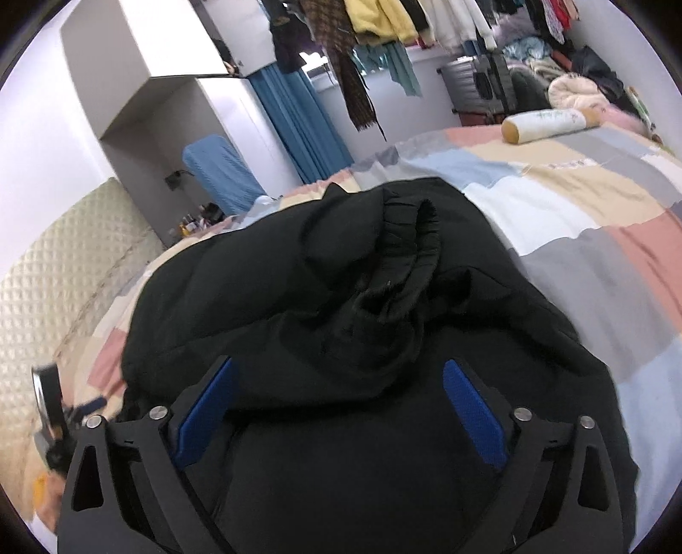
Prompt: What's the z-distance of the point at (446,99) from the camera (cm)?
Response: around 149.3 centimetres

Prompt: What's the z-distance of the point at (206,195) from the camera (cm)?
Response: around 124.2 centimetres

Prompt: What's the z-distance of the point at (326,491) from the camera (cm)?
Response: around 12.3 centimetres

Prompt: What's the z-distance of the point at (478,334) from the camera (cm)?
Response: around 16.6 centimetres

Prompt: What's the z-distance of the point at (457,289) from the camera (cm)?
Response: around 16.5 centimetres

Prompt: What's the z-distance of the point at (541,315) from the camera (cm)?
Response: around 13.1 centimetres

